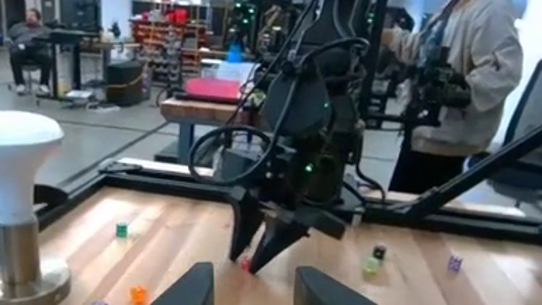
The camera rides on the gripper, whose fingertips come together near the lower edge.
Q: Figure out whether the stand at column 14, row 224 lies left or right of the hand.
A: left
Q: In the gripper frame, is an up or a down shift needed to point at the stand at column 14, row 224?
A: down
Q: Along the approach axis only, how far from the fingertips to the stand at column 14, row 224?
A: 296 millimetres
